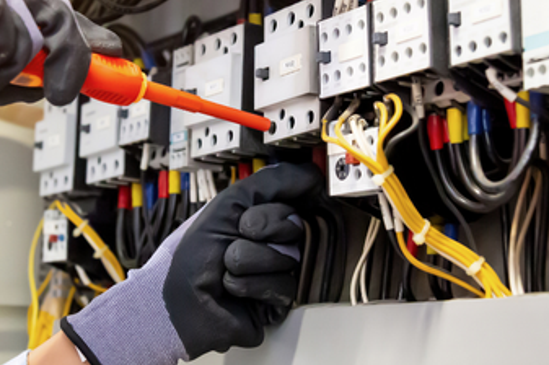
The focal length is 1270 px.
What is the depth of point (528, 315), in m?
0.75
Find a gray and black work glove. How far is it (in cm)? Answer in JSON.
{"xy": [202, 282], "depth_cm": 88.2}
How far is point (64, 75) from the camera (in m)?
0.80
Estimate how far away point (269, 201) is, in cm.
91.1
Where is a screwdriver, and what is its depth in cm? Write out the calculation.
Pixel: (137, 87)
Opposite edges: (30, 64), (271, 123)
Apparent size = √((271 − 30)² + (123 − 64)²) = 248 px
Actual size ≈ 16.3 cm
Depth = focal length × actual size ÷ apparent size = 1270 × 16.3 ÷ 248 = 83.5 cm
